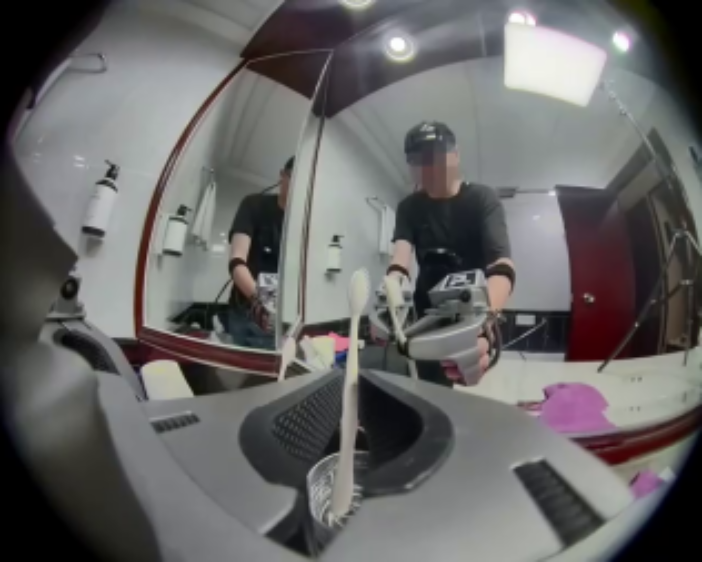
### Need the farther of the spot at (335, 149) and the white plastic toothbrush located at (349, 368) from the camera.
the spot at (335, 149)

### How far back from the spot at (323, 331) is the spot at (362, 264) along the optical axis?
24.3 centimeters

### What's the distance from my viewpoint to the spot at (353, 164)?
93.3 centimeters

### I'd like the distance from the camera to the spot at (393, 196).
140.2 centimeters

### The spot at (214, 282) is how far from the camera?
118.4 centimeters

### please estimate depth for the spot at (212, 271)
117.4 centimeters

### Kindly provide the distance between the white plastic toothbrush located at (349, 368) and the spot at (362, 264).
89.7 centimeters

